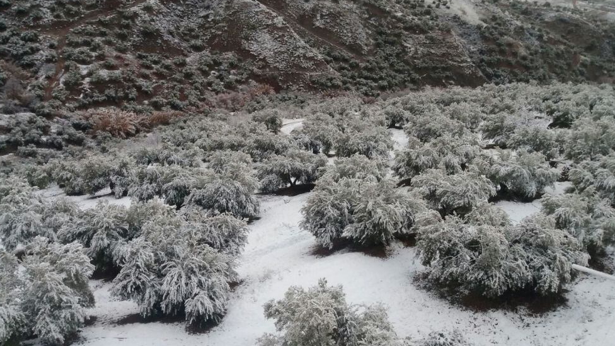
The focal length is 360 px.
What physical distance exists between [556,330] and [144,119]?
33.8m

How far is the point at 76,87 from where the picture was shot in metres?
33.6

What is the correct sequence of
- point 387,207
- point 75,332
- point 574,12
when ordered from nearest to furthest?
point 75,332
point 387,207
point 574,12

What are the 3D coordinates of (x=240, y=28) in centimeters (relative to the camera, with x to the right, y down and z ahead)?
(-847, -1829, 4507)

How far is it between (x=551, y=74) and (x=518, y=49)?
5.52 m

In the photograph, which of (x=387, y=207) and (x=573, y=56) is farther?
(x=573, y=56)

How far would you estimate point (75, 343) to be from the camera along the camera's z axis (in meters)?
8.86

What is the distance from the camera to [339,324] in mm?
7096

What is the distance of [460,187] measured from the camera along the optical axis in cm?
1217

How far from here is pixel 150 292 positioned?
9.21 meters

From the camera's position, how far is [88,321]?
9.82m

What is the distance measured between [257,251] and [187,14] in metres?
41.6

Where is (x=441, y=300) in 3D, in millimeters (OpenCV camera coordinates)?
(3597, 3416, 9790)

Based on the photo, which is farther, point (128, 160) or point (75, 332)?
point (128, 160)

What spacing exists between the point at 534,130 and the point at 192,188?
1657 cm

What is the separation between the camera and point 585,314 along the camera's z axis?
903cm

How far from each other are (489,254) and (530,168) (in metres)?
7.17

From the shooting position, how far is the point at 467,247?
9.68m

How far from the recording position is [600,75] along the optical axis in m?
51.5

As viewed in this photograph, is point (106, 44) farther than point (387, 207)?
Yes

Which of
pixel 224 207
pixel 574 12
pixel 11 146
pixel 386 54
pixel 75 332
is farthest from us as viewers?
pixel 574 12

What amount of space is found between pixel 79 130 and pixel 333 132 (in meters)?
22.9

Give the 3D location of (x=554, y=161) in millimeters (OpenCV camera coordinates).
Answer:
(11855, -582, 17353)
